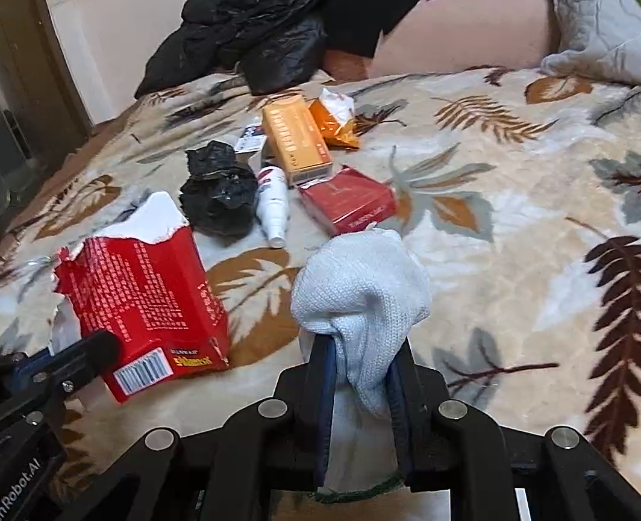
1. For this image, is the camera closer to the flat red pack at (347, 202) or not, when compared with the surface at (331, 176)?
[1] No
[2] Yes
[2] Yes
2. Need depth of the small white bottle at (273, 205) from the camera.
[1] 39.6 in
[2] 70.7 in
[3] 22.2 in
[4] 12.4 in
[4] 12.4 in
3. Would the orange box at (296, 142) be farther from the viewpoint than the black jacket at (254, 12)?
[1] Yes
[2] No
[2] No
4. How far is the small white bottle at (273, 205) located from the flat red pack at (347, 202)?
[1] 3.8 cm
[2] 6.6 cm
[2] 6.6 cm
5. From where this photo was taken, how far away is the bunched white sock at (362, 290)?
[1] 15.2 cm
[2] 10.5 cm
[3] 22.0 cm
[2] 10.5 cm
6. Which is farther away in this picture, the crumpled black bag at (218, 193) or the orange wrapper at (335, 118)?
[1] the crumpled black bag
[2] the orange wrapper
[2] the orange wrapper
